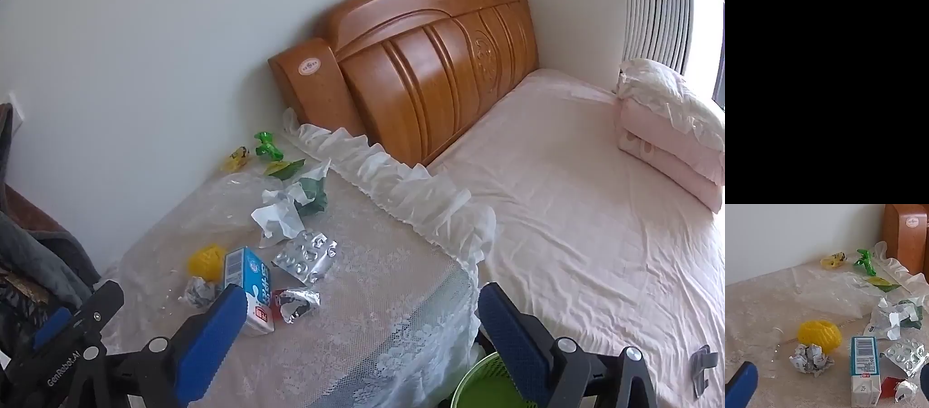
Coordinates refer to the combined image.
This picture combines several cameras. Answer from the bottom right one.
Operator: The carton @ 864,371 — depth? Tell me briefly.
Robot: Measured from the camera, the carton @ 864,371 is 0.289 m away.
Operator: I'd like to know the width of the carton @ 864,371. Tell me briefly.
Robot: Edge to edge, the carton @ 864,371 spans 0.044 m.
